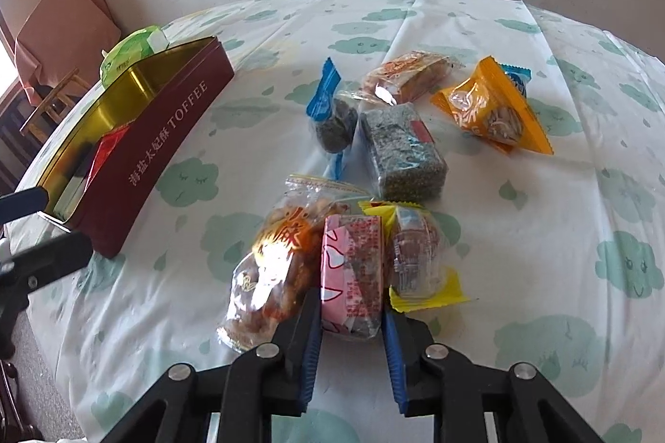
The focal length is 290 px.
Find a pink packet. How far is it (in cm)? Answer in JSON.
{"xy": [354, 269], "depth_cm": 10.8}
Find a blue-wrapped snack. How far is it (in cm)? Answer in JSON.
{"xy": [332, 116], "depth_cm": 13.6}
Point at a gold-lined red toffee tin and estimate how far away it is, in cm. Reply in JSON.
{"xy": [175, 126], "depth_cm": 21.5}
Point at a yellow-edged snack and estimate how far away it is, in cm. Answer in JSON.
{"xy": [416, 255], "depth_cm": 11.3}
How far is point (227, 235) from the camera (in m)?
0.166
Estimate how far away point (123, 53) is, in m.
0.352
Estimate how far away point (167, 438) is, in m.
0.040
